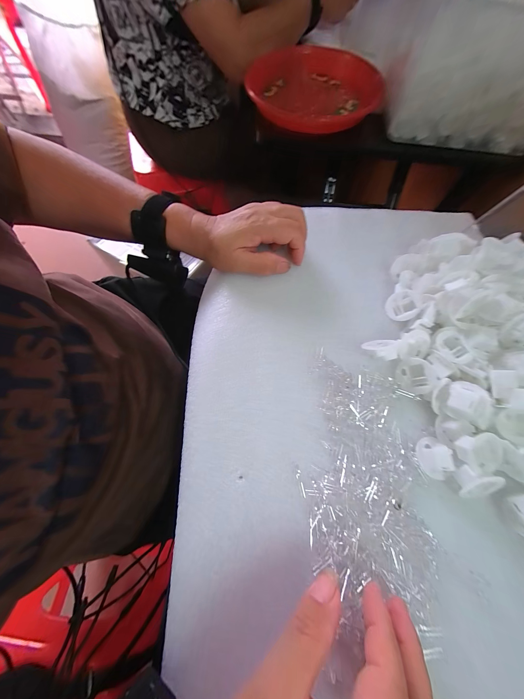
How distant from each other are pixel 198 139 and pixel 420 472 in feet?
2.81

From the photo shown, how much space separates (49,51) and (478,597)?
66.27 inches

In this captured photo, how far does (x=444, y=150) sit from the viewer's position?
0.39 metres

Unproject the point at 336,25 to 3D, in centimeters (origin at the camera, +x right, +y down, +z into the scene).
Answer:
(17.2, -74.2, 52.9)

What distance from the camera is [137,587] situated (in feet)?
1.45

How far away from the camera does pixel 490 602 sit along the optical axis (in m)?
0.17

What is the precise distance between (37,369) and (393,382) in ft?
0.96

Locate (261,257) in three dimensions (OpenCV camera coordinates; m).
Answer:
(-0.001, -0.098, 0.244)

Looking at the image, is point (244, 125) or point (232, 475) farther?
point (244, 125)

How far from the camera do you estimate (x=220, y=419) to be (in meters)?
0.20

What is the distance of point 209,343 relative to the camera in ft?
0.76

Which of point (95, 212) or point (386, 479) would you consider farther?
point (95, 212)

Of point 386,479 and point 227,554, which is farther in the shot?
point 386,479

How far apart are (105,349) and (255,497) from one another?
0.19 metres

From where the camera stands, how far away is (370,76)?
40.3 centimetres

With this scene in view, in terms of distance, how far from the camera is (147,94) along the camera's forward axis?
0.57m

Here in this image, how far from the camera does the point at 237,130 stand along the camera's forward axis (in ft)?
1.97

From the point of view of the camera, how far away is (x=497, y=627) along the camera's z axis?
16.3 cm

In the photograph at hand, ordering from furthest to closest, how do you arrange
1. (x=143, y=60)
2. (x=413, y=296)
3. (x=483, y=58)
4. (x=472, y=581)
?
(x=143, y=60)
(x=483, y=58)
(x=413, y=296)
(x=472, y=581)

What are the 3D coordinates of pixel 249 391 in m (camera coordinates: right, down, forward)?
(-0.011, 0.039, 0.215)

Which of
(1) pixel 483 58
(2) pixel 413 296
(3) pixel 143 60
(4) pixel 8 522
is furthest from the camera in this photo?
(3) pixel 143 60

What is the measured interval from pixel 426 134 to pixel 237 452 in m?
0.56

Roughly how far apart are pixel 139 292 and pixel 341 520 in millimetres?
414
